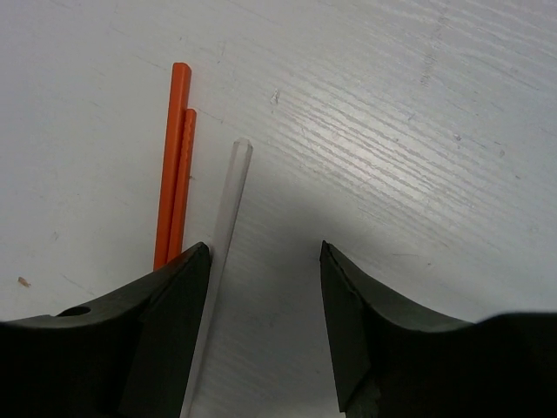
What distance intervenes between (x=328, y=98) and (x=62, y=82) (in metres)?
0.12

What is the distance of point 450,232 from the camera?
5.66 inches

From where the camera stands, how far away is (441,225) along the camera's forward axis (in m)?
0.14

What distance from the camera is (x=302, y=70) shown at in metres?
0.15

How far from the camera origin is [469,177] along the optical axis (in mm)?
142

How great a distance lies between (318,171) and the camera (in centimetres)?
14.8

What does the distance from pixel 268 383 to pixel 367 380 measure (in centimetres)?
9.8

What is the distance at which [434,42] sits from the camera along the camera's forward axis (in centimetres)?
14.0

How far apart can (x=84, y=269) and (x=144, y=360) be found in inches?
4.17

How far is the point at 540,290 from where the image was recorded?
141mm

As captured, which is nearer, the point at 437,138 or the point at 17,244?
the point at 437,138

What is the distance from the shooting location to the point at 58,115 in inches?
6.27

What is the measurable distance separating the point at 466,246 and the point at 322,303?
6.6cm

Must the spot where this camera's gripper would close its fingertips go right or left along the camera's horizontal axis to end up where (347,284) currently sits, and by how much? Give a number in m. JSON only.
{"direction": "right", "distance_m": 0.026}

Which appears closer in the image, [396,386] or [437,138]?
[396,386]

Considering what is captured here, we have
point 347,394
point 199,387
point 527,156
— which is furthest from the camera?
point 199,387

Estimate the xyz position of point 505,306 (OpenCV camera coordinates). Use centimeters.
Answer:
(9.6, 3.9, 14.3)

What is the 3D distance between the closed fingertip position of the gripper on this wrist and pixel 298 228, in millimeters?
18

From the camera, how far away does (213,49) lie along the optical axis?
15.0 centimetres

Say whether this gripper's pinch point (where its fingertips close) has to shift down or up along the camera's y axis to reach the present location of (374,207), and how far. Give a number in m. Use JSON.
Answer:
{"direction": "up", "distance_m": 0.019}

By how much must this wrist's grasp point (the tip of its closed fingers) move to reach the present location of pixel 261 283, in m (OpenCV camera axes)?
(-0.001, 0.015, 0.004)

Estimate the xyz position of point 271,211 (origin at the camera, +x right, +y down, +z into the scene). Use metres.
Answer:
(-0.003, -0.001, 0.151)

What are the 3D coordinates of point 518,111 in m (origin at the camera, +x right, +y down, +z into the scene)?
(0.098, -0.042, 0.138)

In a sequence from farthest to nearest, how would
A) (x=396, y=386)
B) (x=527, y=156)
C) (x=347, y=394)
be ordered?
(x=527, y=156) → (x=347, y=394) → (x=396, y=386)

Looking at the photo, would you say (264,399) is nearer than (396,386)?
No

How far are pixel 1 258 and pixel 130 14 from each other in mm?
133

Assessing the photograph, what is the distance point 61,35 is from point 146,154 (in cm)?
6.9
